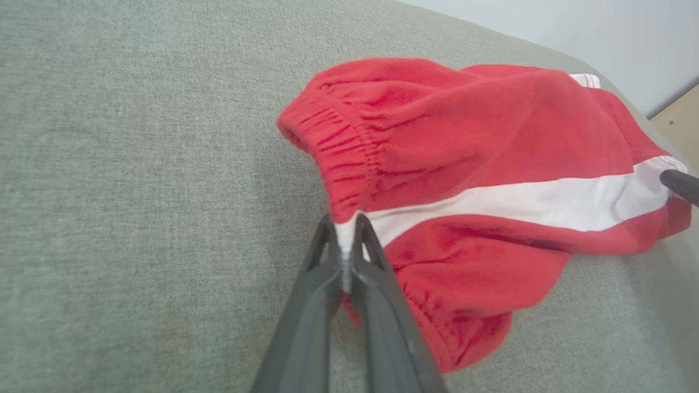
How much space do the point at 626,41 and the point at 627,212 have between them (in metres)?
0.833

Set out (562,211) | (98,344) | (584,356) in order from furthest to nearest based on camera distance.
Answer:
(562,211) → (584,356) → (98,344)

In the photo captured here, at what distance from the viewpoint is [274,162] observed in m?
0.148

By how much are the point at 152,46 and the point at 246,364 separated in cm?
16.3

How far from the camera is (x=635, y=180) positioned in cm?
24.2

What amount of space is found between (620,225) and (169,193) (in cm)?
29.5

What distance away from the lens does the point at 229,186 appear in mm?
132

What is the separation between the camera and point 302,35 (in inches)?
8.84

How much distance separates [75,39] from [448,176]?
190mm

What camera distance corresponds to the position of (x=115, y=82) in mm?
137

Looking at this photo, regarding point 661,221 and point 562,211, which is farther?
point 661,221

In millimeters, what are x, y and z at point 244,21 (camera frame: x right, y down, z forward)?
(-70, -116, 207)

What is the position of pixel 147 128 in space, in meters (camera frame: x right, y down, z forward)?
(-0.088, -0.030, 0.131)

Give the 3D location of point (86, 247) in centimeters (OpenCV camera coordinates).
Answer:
(-9.0, 1.7, 9.8)

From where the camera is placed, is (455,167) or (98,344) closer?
(98,344)

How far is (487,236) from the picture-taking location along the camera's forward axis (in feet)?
0.546

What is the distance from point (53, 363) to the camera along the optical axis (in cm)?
8.0

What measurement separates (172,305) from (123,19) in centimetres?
16.1

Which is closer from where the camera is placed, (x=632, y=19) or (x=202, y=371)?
(x=202, y=371)

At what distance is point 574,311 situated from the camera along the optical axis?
187mm

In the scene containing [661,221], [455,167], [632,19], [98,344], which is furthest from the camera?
[632,19]

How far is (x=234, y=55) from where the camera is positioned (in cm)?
18.0

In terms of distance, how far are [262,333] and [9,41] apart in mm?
174
